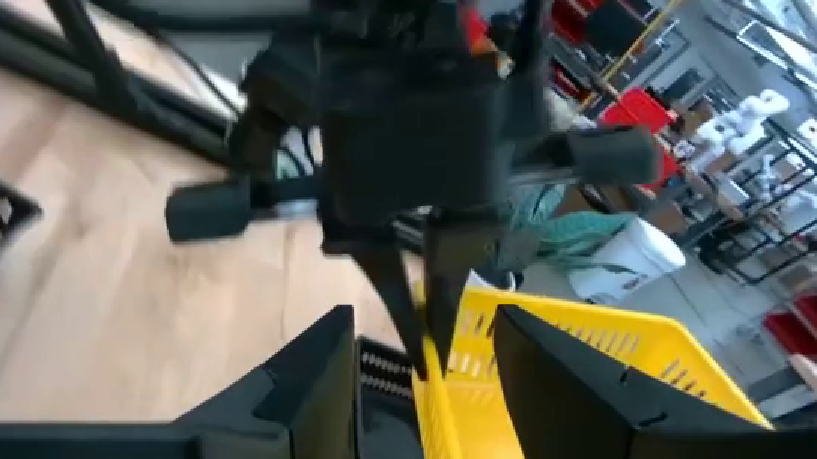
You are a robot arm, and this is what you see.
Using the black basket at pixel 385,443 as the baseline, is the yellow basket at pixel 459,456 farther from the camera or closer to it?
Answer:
closer
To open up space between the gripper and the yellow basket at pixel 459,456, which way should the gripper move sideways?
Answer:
left
